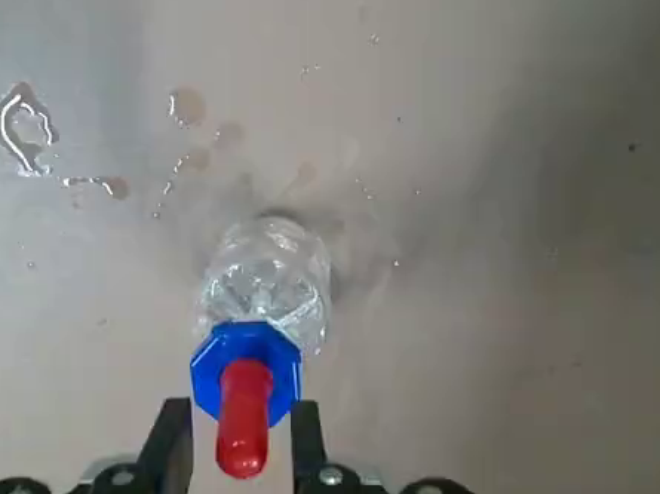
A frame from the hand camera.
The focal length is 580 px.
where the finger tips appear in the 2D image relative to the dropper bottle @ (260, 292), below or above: below
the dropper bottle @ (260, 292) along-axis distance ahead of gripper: 0.070 m
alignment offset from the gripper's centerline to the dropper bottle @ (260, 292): right: 0.003 m / up: 0.021 m
